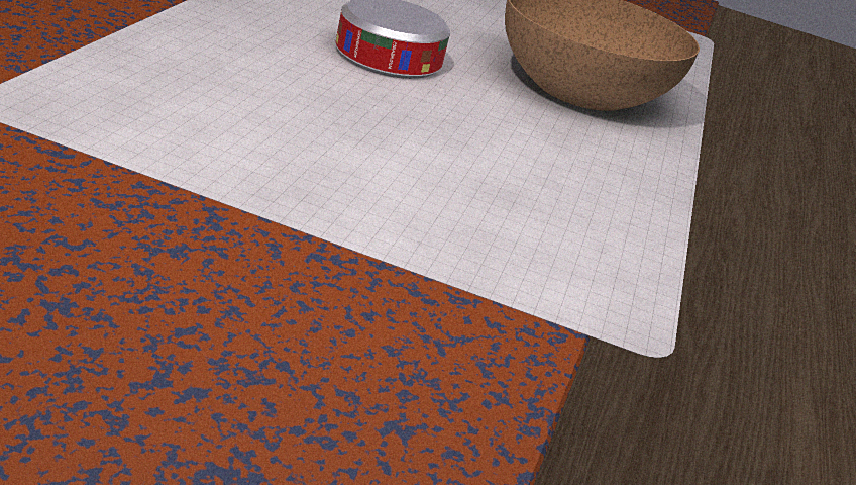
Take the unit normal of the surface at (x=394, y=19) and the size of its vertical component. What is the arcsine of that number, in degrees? approximately 90 degrees
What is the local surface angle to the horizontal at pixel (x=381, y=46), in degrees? approximately 90 degrees
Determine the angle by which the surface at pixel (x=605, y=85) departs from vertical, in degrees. approximately 27 degrees
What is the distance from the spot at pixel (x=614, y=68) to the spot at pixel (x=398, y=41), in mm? approximately 158 millimetres
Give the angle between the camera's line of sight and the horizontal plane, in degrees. approximately 30 degrees
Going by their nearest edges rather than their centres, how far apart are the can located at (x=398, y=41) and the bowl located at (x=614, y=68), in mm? approximately 44 millimetres
